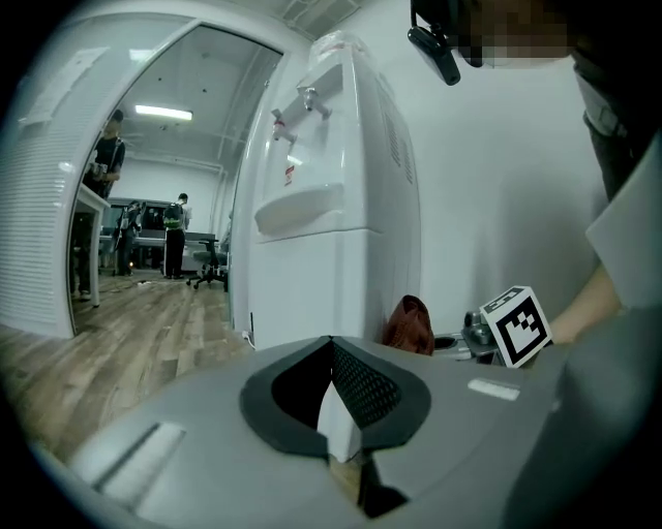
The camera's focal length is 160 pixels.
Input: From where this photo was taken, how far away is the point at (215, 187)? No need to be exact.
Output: 300 centimetres
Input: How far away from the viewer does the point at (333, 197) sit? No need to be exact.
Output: 16 centimetres
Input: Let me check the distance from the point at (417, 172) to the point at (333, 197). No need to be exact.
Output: 34 centimetres
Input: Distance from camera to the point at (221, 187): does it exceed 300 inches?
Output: Nope
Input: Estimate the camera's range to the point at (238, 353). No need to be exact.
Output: 48 centimetres
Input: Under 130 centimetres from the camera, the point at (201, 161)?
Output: Nope
